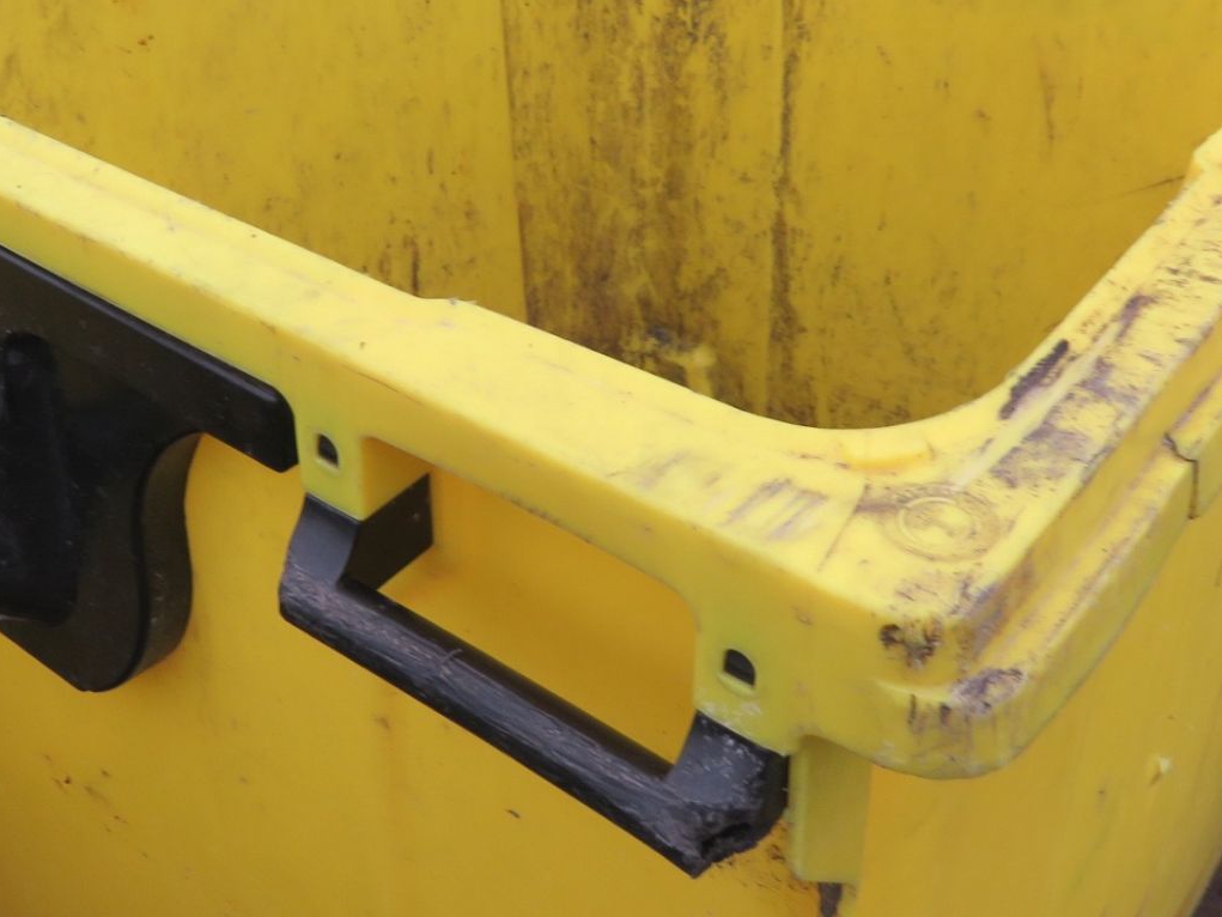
more distant: the black handle grip at (517, 705) or the spot at pixel (35, 453) ... spot at pixel (35, 453)
camera-to-spot at pixel (406, 30) distance (centimetres) ... 204
the black handle grip at (517, 705) / the spot at pixel (35, 453) distance (centimetres) ... 31
the spot at pixel (777, 626) compared to the spot at pixel (1108, 141), nearer ... spot at pixel (777, 626)
spatial distance the spot at pixel (1108, 141) to the spot at pixel (406, 30) (centimetres) ... 65
